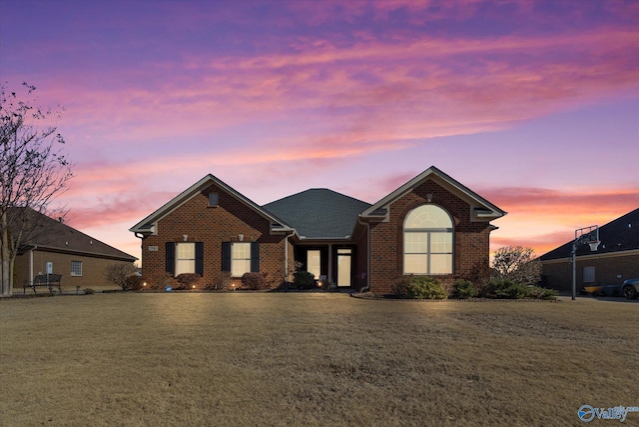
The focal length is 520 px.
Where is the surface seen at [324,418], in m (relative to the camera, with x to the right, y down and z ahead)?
(0.07, 2.44, 6.26)

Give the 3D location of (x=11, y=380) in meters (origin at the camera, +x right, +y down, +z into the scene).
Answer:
(-4.76, 2.58, 8.11)

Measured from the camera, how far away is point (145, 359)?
9211 millimetres

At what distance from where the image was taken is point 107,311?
17.2 metres

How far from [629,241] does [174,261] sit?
2806 cm

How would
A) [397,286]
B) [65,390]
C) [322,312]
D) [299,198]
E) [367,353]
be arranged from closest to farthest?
[65,390] < [367,353] < [322,312] < [397,286] < [299,198]

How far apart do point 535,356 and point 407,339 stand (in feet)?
8.17

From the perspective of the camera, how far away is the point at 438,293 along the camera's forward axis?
2138 cm

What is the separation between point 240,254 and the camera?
2875 centimetres

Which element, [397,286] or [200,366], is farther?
[397,286]

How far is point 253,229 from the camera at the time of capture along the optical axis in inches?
1134

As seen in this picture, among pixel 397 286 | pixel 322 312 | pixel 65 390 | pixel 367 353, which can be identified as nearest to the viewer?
pixel 65 390

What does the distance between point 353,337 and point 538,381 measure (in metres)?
4.18

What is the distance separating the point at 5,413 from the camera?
22.0ft

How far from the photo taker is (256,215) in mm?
28969

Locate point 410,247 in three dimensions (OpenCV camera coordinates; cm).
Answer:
(422, 157, 2422)

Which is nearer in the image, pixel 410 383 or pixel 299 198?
pixel 410 383

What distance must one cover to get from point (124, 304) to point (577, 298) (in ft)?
74.2

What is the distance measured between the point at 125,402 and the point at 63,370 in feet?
7.62

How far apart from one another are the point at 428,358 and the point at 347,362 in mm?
1425

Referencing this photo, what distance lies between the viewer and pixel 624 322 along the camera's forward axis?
14492mm

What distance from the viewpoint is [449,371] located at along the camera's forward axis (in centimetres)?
821
